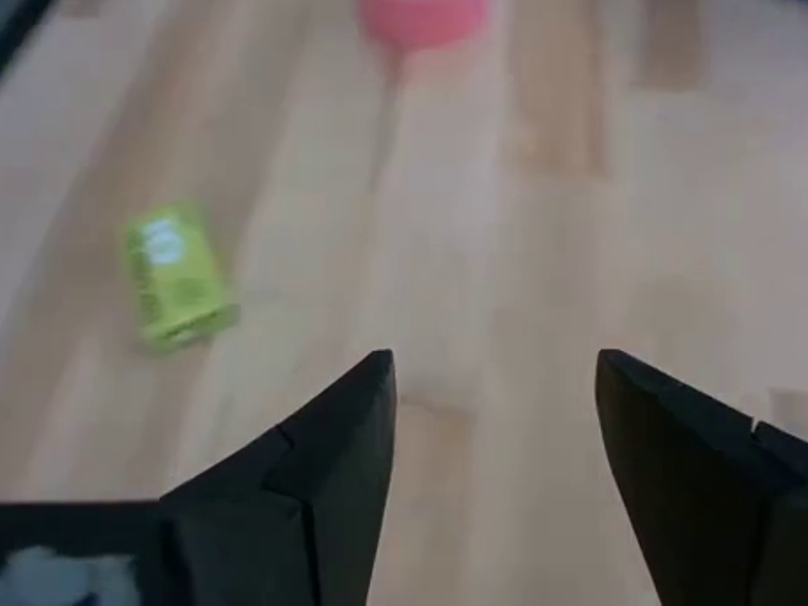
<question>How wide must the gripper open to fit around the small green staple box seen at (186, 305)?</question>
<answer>Probably around 2.7 centimeters.</answer>
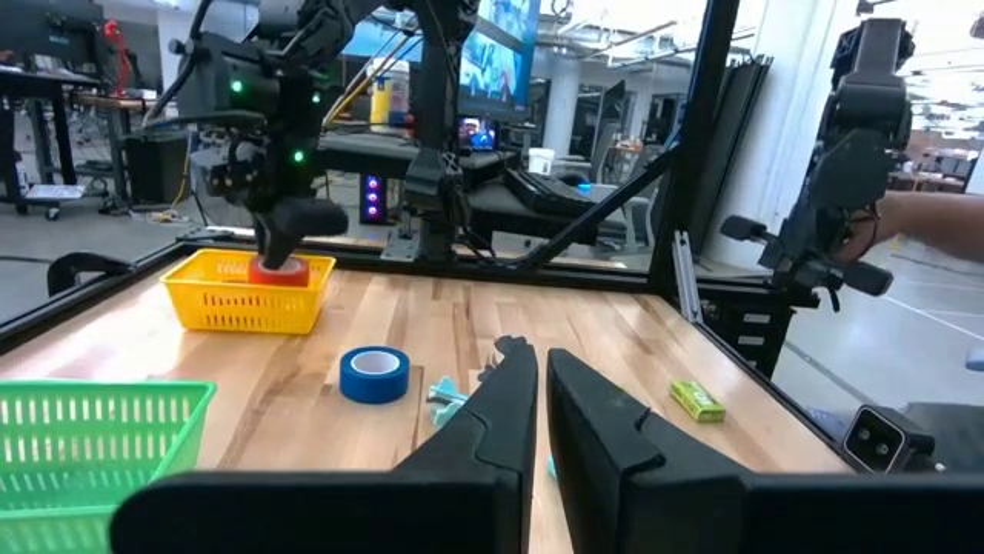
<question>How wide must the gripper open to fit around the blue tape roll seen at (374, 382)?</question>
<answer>Probably around 6.5 centimeters.</answer>
